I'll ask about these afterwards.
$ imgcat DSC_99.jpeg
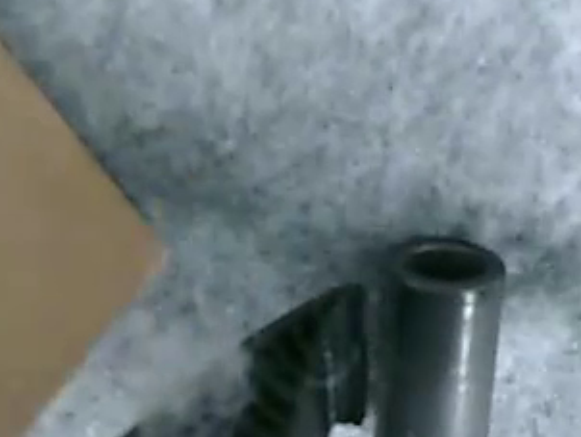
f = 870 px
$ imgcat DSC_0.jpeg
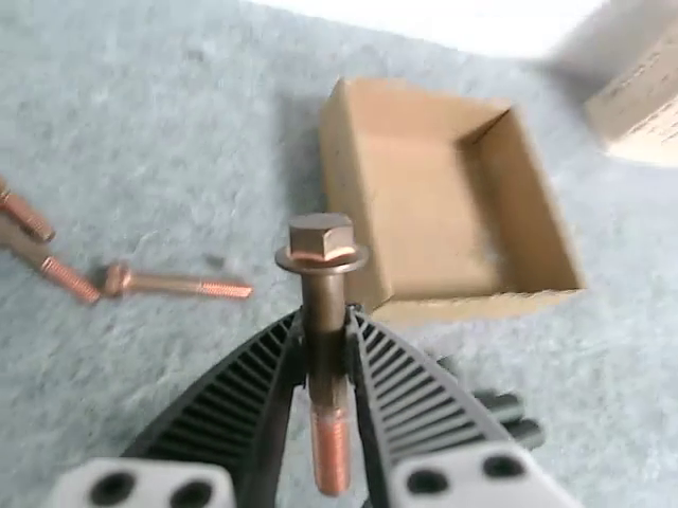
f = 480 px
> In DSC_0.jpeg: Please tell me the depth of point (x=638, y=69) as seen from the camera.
45.9 cm
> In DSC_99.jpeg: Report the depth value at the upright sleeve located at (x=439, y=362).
12.3 cm
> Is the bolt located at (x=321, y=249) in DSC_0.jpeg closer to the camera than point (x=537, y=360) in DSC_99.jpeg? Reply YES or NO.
YES
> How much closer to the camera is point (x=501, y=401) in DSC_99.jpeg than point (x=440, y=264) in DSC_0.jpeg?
19.7 cm
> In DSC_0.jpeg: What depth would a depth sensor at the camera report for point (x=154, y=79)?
31.7 cm
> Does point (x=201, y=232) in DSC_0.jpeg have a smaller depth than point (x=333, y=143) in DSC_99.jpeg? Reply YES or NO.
NO
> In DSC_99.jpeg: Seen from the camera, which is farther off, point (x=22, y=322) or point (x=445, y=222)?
point (x=445, y=222)
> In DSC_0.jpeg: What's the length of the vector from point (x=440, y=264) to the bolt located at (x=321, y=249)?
24.3 cm
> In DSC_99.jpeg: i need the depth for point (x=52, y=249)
12.2 cm
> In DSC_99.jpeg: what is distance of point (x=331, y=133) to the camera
13.3 cm
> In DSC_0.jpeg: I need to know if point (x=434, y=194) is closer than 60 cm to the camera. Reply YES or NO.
YES
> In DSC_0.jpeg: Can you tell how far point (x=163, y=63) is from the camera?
32.5 cm
